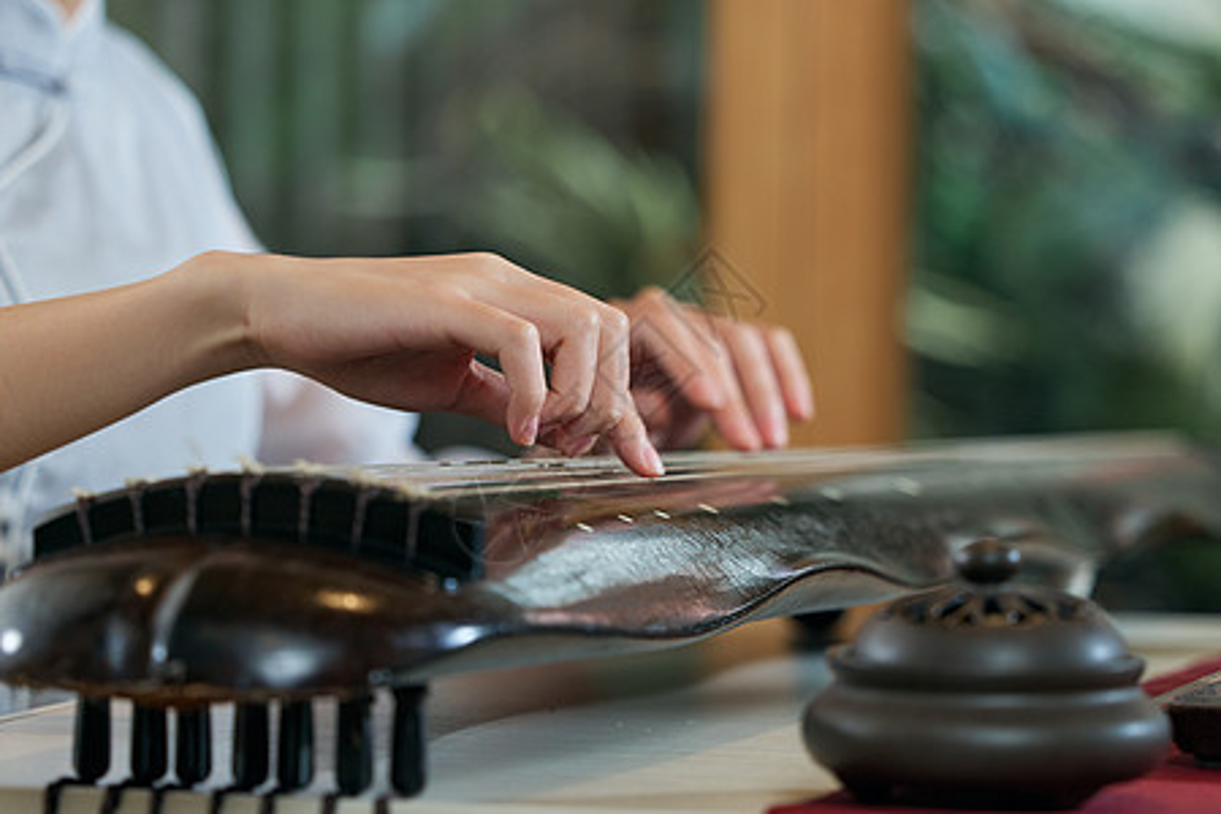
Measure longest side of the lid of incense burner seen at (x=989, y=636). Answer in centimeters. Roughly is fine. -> ~8cm
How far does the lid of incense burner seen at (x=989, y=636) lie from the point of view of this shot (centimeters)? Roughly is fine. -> ~77cm
